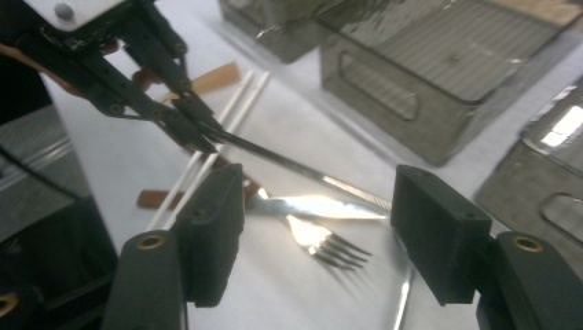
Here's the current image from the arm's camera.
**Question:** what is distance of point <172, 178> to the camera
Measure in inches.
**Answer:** 10.8 in.

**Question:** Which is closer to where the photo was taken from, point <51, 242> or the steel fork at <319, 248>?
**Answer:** The steel fork at <319, 248>.

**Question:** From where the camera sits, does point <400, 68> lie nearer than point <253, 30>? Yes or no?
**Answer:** Yes.

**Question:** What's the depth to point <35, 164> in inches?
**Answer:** 45.5 in.

